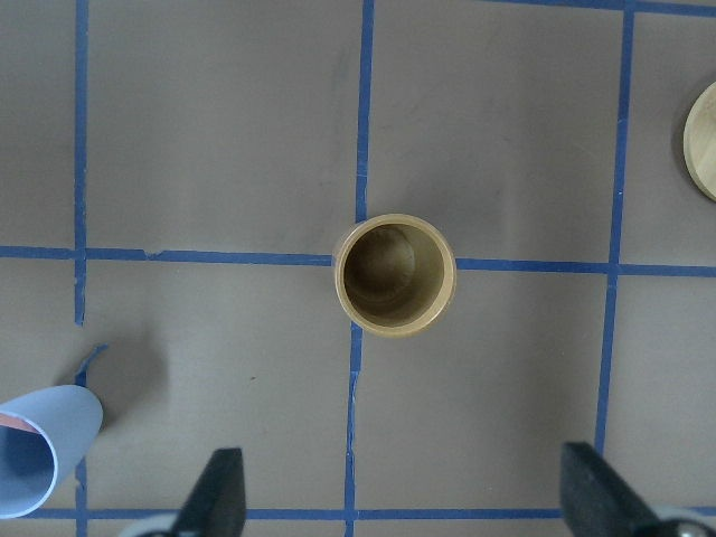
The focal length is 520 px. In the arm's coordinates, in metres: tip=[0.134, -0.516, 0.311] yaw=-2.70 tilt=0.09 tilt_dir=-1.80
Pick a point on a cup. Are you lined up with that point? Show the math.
Cup: pixel (394, 262)
Going straight down, the gripper lands at: (355, 324)
Error right in the image ≈ 0.035 m
Error up in the image ≈ 0.057 m
Image right, in the arm's axes = (cos(yaw), sin(yaw)) = (cos(-2.70), sin(-2.70)) = (-0.904, -0.427)
Image up, in the arm's axes = (-sin(yaw), cos(yaw)) = (0.427, -0.904)
Move = error right × image right + error up × image up = 0.035 × (-0.904, -0.427) + 0.057 × (0.427, -0.904) = (-0.007, -0.066) m
Goal = tip + move = (0.134, -0.516) + (-0.007, -0.066) = (0.127, -0.582) m
Length of the move = √((-0.007)² + (-0.066)²) = 0.066 m
Lined up (within 0.02 m)? 0.066 ≥ 0.02, so no
